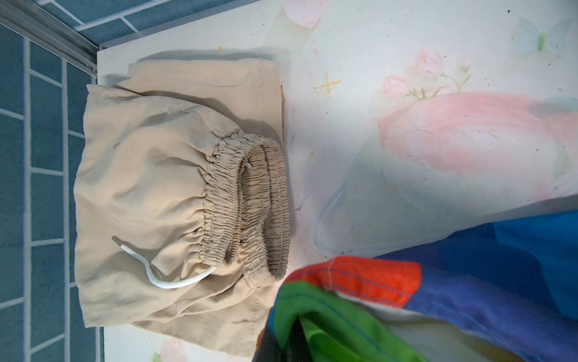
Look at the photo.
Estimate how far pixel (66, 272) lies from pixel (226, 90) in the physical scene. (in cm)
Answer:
approx 33.6 centimeters
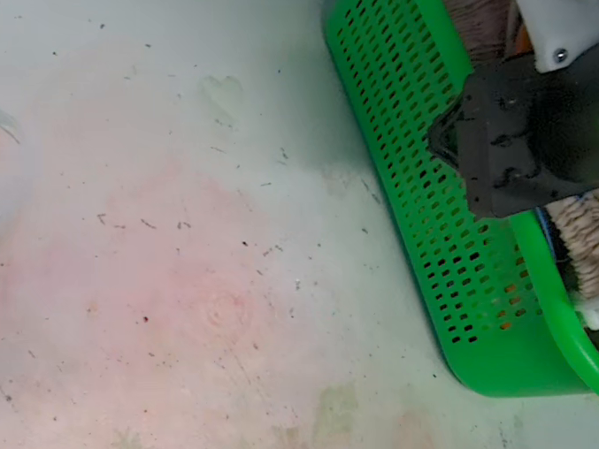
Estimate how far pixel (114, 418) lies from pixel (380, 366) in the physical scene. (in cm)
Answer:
approx 20.2 centimeters
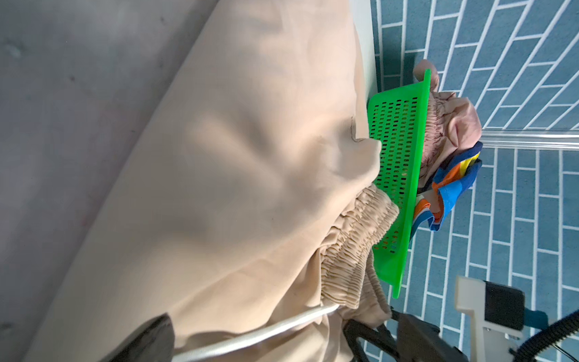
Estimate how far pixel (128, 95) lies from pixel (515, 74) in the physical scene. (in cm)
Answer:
approx 64.0 centimeters
